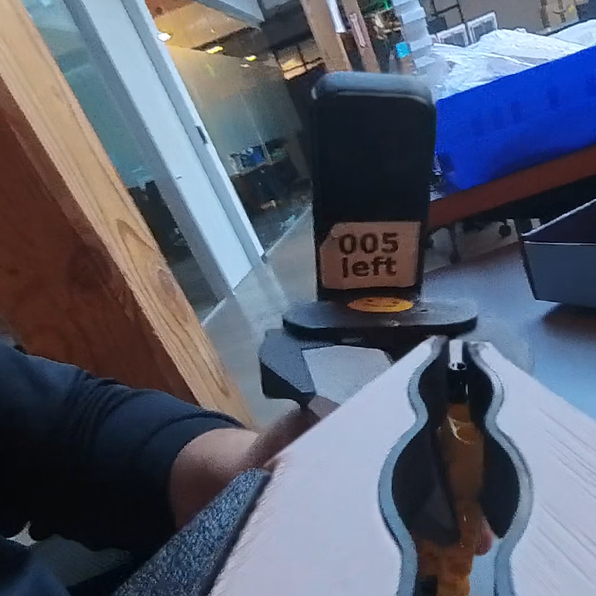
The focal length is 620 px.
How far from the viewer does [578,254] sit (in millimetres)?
453

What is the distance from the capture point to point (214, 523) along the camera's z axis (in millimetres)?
87

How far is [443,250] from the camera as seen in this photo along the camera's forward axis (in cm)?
271.2

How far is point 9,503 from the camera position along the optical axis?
431 millimetres
